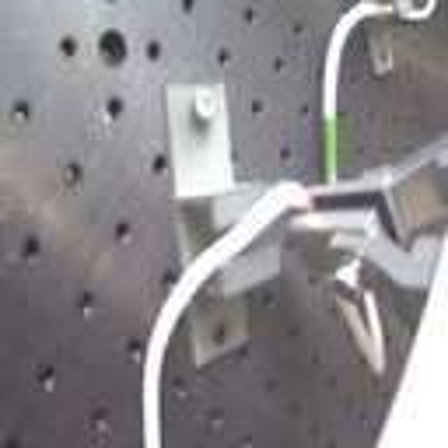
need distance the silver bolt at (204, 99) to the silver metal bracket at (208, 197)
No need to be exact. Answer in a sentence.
From the silver bolt at (204, 99) to the silver metal bracket at (208, 197) it is 0.04 metres.
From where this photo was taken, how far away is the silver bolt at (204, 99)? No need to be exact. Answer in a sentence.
In camera coordinates, the silver bolt at (204, 99) has a depth of 0.15 metres.
